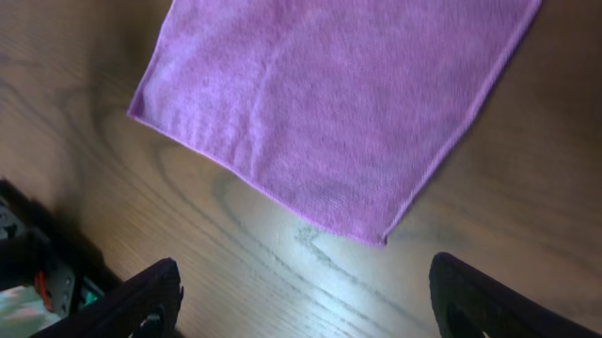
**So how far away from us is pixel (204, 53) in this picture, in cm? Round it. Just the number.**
28

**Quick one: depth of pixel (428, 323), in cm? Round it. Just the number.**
19

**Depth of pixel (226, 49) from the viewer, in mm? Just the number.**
267

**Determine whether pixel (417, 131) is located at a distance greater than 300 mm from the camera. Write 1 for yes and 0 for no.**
0

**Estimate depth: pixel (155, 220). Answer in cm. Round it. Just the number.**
32

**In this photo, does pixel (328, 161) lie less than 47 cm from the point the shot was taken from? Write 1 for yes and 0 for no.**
1

